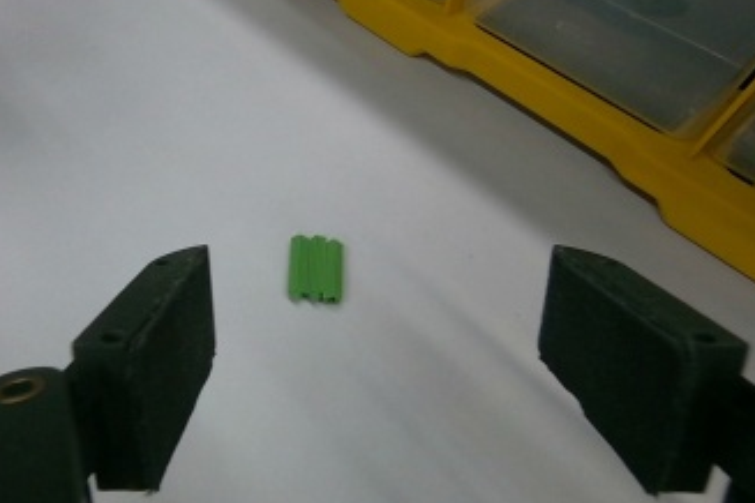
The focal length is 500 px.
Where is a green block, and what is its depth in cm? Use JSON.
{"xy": [317, 268], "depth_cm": 18.5}
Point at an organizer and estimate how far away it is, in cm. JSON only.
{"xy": [656, 190], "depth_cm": 19.7}
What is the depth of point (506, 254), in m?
0.194
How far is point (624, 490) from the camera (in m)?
0.149
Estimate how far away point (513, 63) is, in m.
0.221
